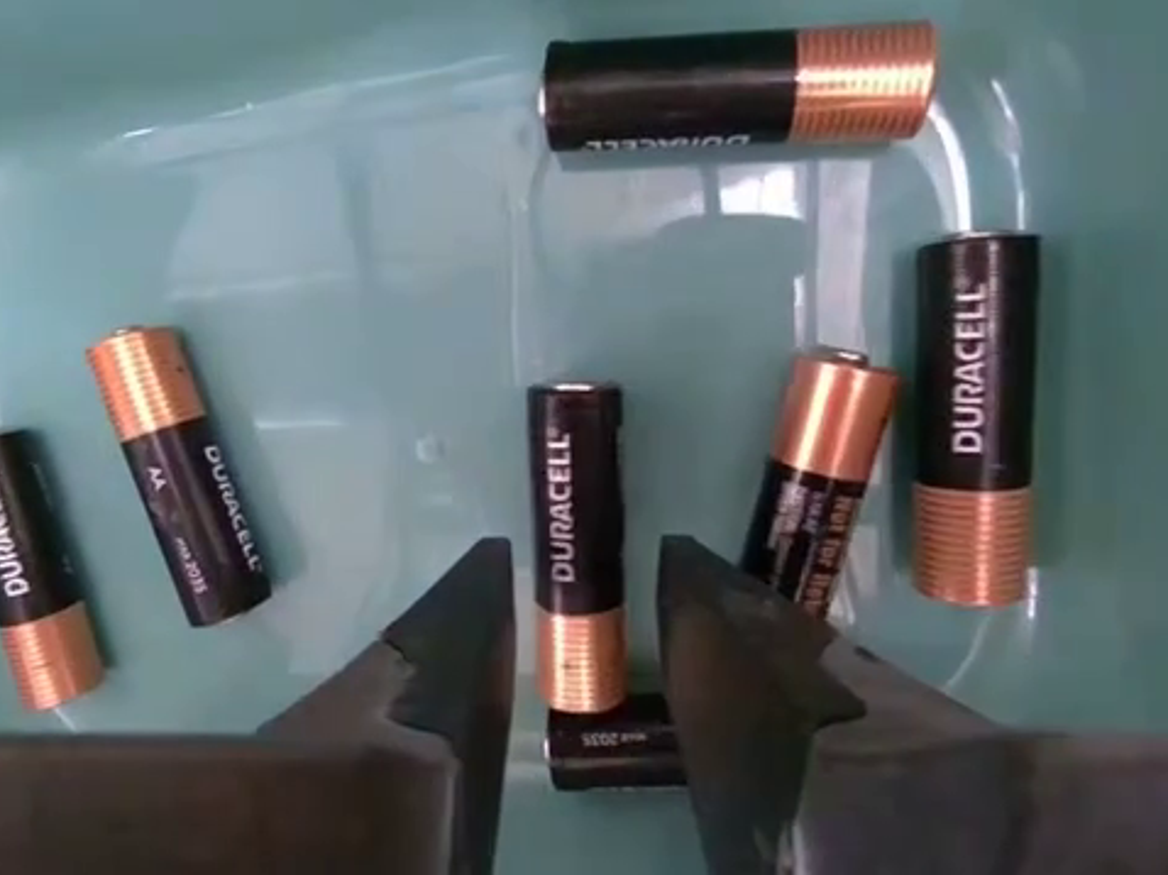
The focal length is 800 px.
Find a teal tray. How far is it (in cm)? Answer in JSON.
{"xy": [20, 169], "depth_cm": 12.8}
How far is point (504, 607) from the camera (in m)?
0.085
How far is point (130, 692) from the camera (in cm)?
14.4
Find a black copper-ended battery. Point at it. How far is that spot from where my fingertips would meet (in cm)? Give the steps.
Where the fingertips would meet: pixel (576, 579), depth: about 10.9 cm
Black copper-ended battery: pixel (788, 84), depth: about 9.6 cm
Forward = object depth - fingertip depth = 9.6 - 10.9 = -1.3 cm
Right of the fingertips: about 2.4 cm
Down from the fingertips: about -6.2 cm
Straight-line distance = sqrt(forward^2 + right^2 + down^2) = sqrt((-1.3)^2 + 2.4^2 + (-6.2)^2) = 6.8 cm
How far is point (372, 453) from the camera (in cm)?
13.0
